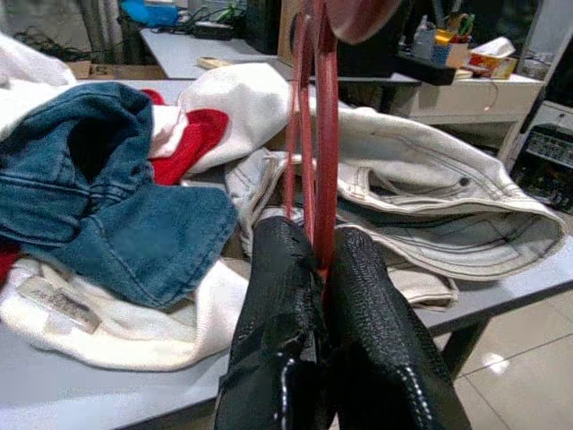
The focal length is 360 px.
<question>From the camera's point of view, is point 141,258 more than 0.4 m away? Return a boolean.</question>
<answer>False</answer>
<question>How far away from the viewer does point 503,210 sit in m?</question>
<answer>0.257</answer>
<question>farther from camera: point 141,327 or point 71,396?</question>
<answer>point 141,327</answer>
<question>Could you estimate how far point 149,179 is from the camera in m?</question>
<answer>0.277</answer>
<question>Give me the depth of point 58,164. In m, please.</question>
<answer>0.201</answer>
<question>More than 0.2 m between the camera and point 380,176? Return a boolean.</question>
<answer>True</answer>
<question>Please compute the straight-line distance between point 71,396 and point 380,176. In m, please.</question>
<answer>0.277</answer>
